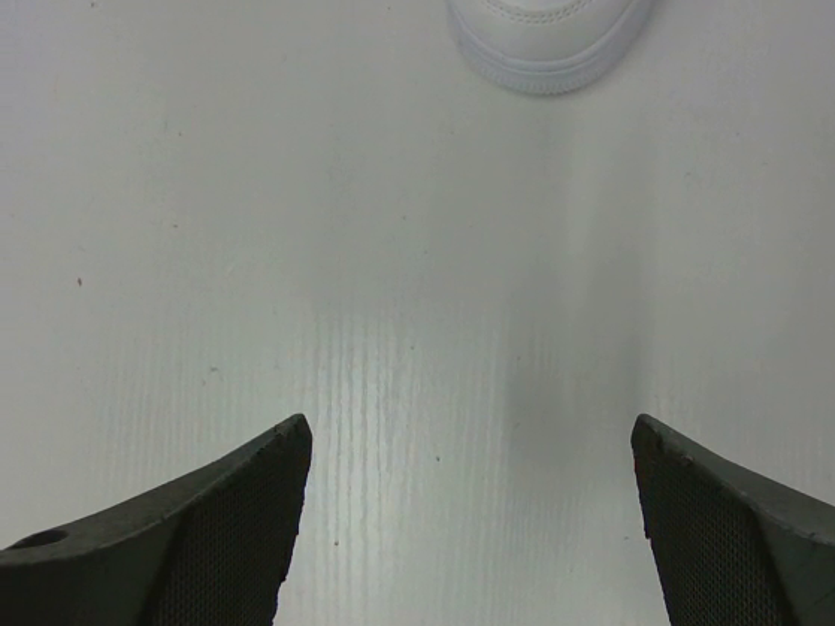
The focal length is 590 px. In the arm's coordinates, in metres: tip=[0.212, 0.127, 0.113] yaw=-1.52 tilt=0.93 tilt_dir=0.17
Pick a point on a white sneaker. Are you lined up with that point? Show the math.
White sneaker: at (545, 41)
Where the gripper would land, going straight down: (506, 408)
Error right in the picture ≈ 0.020 m
Error up in the picture ≈ 0.138 m
Picture right, in the arm's axes = (cos(yaw), sin(yaw)) = (cos(-1.52), sin(-1.52)) = (0.051, -0.999)
Picture up, in the arm's axes = (-sin(yaw), cos(yaw)) = (0.999, 0.051)
Move = error right × picture right + error up × picture up = 0.020 × (0.051, -0.999) + 0.138 × (0.999, 0.051) = (0.139, -0.013) m
Target = tip + move = (0.212, 0.127) + (0.139, -0.013) = (0.351, 0.114) m
Distance to move = √(0.139² + (-0.013)²) = 0.140 m
Lined up (within 0.02 m)? 0.140 ≥ 0.02, so no
